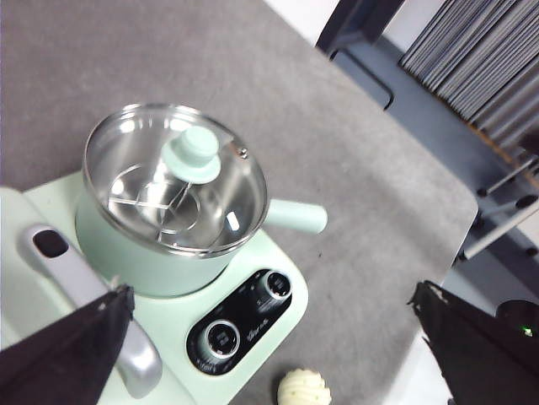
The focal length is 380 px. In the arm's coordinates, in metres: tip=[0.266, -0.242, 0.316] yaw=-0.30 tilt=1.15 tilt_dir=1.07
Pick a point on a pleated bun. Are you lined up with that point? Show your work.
Pleated bun: pixel (304, 387)
Spot straight below the gripper: below the picture
Error right in the picture: about 0.144 m
Error up in the picture: about 0.066 m
Picture right, in the arm's axes = (cos(yaw), sin(yaw)) = (cos(-0.30), sin(-0.30)) = (0.955, -0.296)
Picture up, in the arm's axes = (-sin(yaw), cos(yaw)) = (0.296, 0.955)
Move = error right * picture right + error up * picture up = 0.144 * (0.955, -0.296) + 0.066 * (0.296, 0.955) = (0.157, 0.020) m
Target = tip + move = (0.266, -0.242) + (0.157, 0.020) = (0.423, -0.222) m
Length of the move = sqrt(0.157^2 + 0.020^2) = 0.158 m
Lined up (within 0.02 m)? 0.158 >= 0.02, so no
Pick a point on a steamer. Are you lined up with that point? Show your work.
Steamer: pixel (173, 198)
Spot straight below the gripper: below the picture
Error right in the picture: about -0.030 m
Error up in the picture: about 0.183 m
Picture right, in the arm's axes = (cos(yaw), sin(yaw)) = (cos(-0.30), sin(-0.30)) = (0.955, -0.296)
Picture up, in the arm's axes = (-sin(yaw), cos(yaw)) = (0.296, 0.955)
Move = error right * picture right + error up * picture up = -0.030 * (0.955, -0.296) + 0.183 * (0.296, 0.955) = (0.026, 0.184) m
Target = tip + move = (0.266, -0.242) + (0.026, 0.184) = (0.292, -0.058) m
Length of the move = sqrt(0.026^2 + 0.184^2) = 0.186 m
Lined up (within 0.02 m)? 0.186 >= 0.02, so no
